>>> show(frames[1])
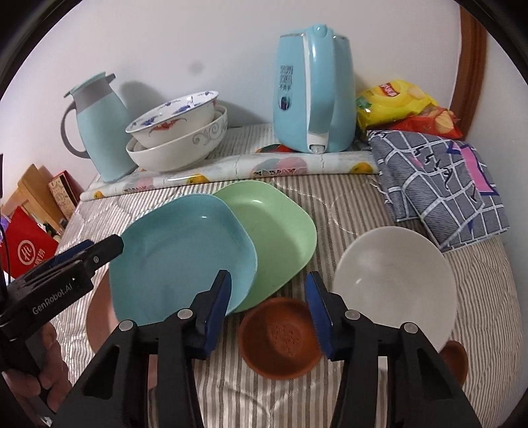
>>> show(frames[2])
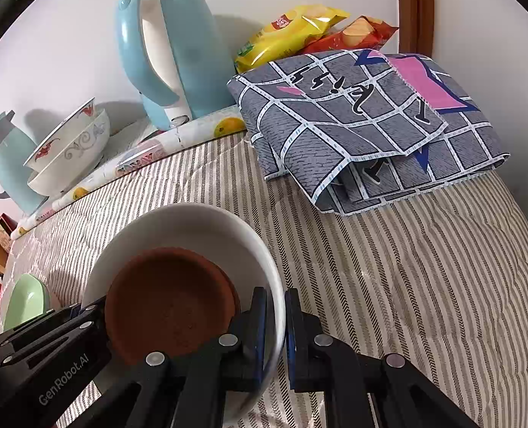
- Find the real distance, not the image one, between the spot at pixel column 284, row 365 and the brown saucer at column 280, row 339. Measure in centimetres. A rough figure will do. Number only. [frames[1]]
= 3
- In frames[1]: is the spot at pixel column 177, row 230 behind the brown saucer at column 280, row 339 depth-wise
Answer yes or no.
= Yes
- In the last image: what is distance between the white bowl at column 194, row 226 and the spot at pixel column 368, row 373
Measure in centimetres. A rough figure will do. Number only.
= 11
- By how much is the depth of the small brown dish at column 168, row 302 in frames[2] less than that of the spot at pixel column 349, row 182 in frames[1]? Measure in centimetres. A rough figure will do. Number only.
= 16
